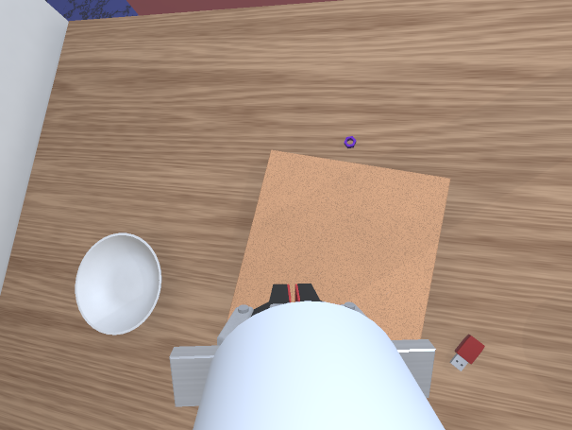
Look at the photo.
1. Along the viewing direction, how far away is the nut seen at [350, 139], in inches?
15.2 in.
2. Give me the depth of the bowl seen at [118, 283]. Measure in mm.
415 mm.
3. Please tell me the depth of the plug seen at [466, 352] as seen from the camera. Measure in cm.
31.4 cm.
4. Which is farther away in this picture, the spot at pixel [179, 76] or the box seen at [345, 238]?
The spot at pixel [179, 76].
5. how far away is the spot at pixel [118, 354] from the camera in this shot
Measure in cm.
40.1 cm.
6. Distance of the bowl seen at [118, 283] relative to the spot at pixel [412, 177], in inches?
15.7 in.
